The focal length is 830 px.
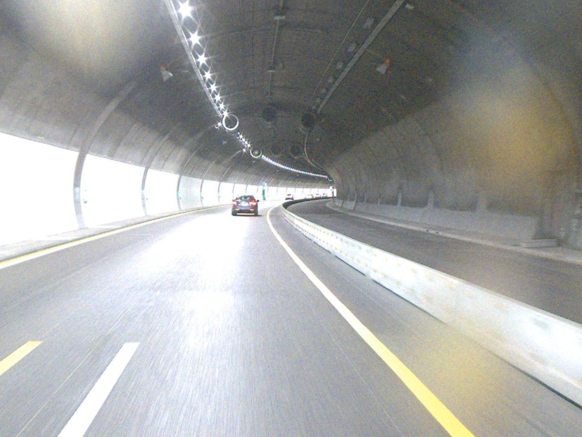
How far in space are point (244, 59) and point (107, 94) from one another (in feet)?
38.7

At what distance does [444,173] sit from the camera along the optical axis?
41.5 metres

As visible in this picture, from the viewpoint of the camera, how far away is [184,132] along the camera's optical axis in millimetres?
58591

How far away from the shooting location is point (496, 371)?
7306 mm

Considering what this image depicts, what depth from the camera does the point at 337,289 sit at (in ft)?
44.3

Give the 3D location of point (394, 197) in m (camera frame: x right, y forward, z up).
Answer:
(7.07, 56.67, 1.37)

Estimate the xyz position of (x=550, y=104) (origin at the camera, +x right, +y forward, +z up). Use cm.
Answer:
(787, 2547, 331)

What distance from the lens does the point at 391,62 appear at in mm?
35625

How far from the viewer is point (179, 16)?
2812 centimetres

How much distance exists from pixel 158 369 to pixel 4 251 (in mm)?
13939

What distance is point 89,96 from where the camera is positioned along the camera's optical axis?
96.6ft

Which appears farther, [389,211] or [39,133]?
[389,211]

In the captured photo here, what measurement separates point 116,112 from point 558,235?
1884 cm

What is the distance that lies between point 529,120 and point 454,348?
20.7m

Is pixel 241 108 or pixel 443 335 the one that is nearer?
pixel 443 335

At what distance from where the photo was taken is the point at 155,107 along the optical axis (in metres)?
42.5

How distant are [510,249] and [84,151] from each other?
17815 millimetres

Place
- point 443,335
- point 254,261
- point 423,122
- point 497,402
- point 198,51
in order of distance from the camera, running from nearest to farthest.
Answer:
point 497,402 < point 443,335 < point 254,261 < point 198,51 < point 423,122

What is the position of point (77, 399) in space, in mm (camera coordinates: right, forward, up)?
(-1594, 6150, -1290)

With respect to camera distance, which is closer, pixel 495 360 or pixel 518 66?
pixel 495 360

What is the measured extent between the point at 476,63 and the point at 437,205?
15625mm

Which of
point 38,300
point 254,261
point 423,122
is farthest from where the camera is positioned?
point 423,122

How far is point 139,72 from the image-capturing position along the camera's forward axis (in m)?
32.9
